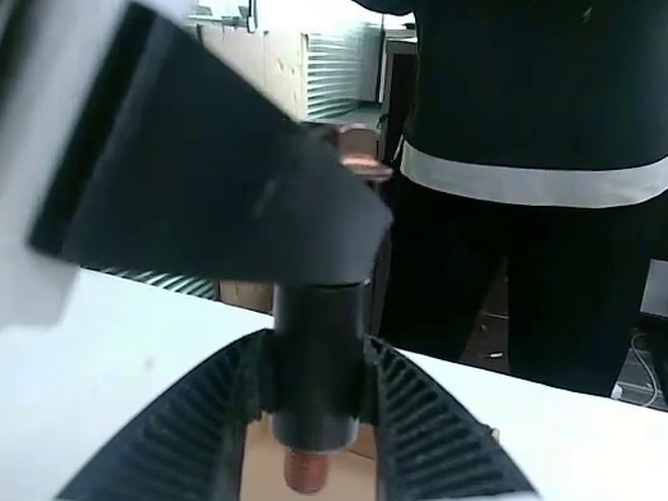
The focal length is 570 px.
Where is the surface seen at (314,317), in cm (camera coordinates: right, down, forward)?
(-0.4, 1.4, 12.2)

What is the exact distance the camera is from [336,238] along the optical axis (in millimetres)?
111

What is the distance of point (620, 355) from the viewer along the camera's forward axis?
75.0cm

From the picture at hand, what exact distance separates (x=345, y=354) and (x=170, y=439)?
44mm

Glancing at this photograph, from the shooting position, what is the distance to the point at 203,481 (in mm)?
87

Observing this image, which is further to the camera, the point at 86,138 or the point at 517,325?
the point at 517,325

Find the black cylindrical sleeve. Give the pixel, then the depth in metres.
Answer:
[317, 364], 0.125 metres

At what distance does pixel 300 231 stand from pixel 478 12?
23.61 inches

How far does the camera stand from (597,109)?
2.001 feet

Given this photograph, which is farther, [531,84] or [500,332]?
[500,332]

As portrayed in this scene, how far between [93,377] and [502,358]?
1377 mm

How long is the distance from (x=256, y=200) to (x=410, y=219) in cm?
71.8

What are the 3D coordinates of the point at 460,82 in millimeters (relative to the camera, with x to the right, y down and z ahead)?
(145, -192, 663)

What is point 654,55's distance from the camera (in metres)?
0.585

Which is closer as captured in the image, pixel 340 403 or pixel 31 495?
pixel 340 403

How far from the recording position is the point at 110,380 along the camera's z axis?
0.469 meters

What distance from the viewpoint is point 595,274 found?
0.695 metres

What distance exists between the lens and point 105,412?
0.426 meters
